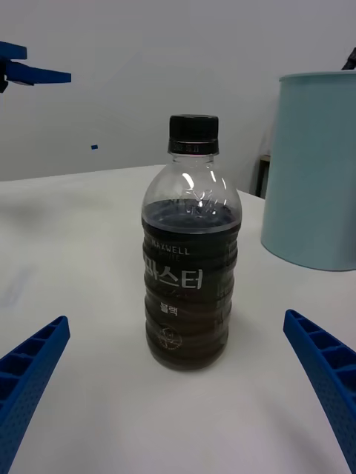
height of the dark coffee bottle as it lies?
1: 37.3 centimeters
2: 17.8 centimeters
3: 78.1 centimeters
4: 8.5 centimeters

2: 17.8 centimeters

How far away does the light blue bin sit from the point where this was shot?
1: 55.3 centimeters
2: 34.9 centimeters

2: 34.9 centimeters

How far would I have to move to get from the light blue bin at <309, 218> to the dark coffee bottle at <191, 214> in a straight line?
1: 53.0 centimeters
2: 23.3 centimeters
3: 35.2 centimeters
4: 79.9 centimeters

2: 23.3 centimeters

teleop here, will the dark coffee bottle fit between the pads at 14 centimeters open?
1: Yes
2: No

1: Yes

